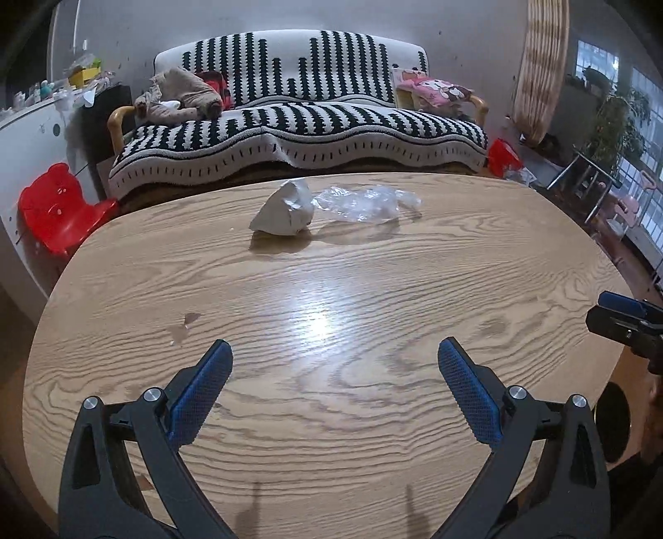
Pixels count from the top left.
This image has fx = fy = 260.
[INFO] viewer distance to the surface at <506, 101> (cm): 156.1
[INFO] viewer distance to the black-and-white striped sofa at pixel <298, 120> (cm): 78.4
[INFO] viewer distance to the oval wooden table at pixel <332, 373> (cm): 20.0
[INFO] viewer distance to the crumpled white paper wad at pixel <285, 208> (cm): 29.3
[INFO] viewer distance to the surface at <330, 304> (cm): 25.3
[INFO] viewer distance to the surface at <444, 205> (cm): 41.7
